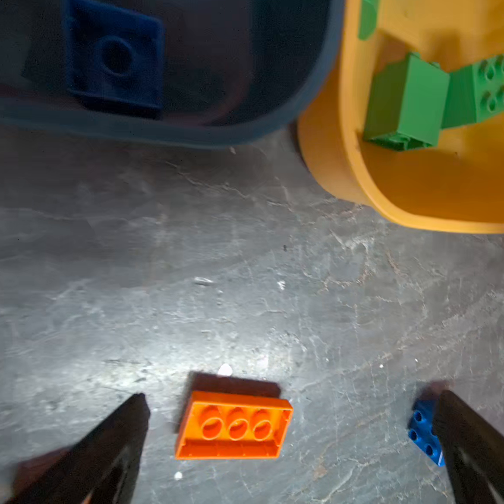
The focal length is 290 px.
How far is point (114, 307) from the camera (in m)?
0.147
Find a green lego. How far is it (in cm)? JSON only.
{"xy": [407, 95], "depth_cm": 15.9}
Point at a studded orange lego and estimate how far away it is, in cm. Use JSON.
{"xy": [232, 425], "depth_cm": 17.1}
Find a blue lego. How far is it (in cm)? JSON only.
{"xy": [114, 41], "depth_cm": 11.1}
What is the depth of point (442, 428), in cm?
9.0
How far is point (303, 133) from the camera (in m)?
0.157
